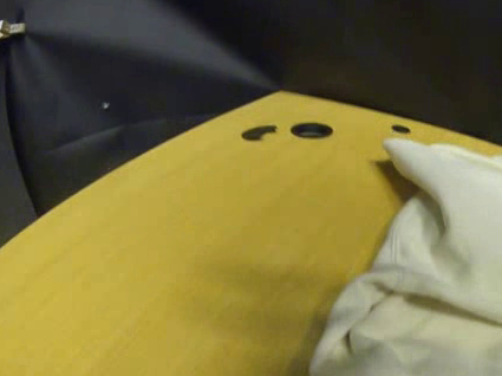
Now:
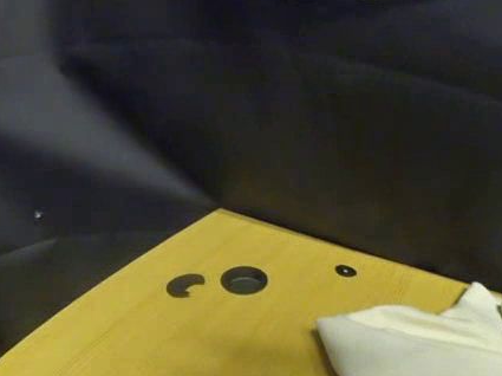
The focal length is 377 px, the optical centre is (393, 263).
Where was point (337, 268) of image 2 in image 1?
[393, 127]
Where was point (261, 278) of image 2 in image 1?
[326, 131]
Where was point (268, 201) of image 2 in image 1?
[332, 80]
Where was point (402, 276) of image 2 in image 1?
[451, 137]
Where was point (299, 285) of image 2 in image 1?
[360, 136]
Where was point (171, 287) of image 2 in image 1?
[246, 134]
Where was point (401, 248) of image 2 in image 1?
[450, 117]
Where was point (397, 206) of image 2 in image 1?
[449, 76]
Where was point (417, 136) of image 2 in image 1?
[466, 16]
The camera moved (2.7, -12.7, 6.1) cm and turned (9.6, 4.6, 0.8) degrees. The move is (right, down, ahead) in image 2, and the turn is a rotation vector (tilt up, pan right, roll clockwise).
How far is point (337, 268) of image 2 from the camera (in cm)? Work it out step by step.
In image 1: (393, 127)
Lens distortion: too large to triangulate
Depth ≈ 45.1 cm
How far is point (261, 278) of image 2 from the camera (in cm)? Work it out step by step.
In image 1: (326, 131)
Lens distortion: too large to triangulate
Depth ≈ 40.6 cm
